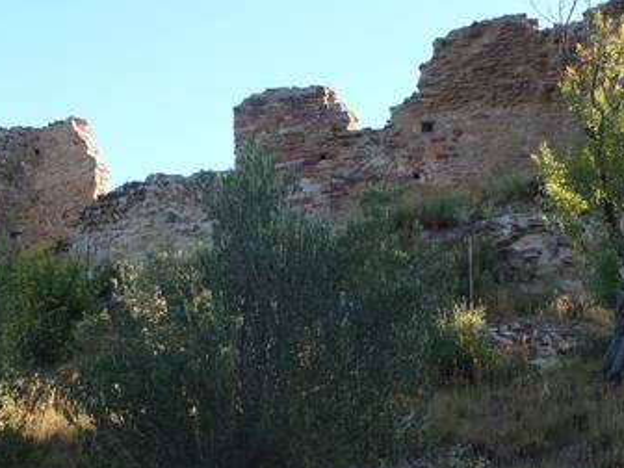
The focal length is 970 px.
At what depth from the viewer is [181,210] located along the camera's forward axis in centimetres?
1577

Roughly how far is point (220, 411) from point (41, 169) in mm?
15789

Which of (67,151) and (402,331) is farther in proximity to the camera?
(67,151)

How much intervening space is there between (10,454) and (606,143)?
629cm

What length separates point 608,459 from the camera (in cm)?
639

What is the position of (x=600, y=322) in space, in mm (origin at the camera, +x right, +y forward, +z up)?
(2963, 10094, -901)

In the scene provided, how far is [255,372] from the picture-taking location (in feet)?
16.6

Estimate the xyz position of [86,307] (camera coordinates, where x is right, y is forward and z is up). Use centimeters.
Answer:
(-269, 1147, -87)

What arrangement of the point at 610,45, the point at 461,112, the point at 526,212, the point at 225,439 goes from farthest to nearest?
the point at 461,112 → the point at 526,212 → the point at 610,45 → the point at 225,439

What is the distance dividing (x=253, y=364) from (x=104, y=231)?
11499 mm

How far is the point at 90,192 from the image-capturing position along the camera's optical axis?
61.9ft

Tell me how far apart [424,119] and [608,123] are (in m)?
6.38

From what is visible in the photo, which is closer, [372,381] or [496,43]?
[372,381]

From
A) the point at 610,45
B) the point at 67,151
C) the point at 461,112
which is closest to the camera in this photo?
the point at 610,45

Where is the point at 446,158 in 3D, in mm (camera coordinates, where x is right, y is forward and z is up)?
(2146, 15470, 1206)

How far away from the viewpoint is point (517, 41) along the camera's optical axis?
51.3 ft

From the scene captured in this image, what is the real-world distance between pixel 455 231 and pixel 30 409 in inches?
262

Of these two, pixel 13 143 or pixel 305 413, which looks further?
pixel 13 143

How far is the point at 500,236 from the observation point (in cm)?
1215

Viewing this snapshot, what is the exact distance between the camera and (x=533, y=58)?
50.9ft

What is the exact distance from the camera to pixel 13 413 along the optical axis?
6.92 m

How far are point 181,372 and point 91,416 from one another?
581mm

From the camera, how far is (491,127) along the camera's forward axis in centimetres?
1536
